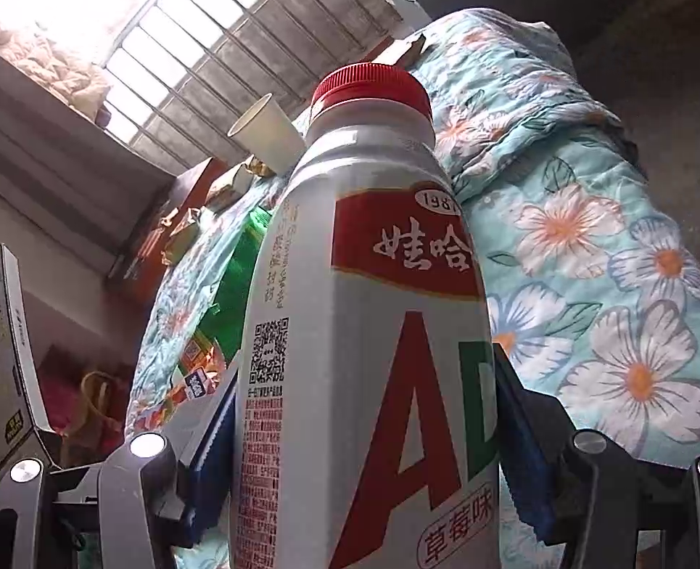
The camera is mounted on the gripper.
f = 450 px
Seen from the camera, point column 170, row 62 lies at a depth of 2.08 m.
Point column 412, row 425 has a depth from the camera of 0.08 m.
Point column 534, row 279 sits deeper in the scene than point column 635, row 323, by 0.06 m.
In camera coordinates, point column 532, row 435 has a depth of 0.08 m.
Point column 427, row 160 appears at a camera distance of 0.11 m.
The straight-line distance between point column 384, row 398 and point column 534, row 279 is 0.18 m.
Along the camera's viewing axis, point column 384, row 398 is 0.08 m out.
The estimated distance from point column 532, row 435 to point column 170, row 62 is 2.55 m.
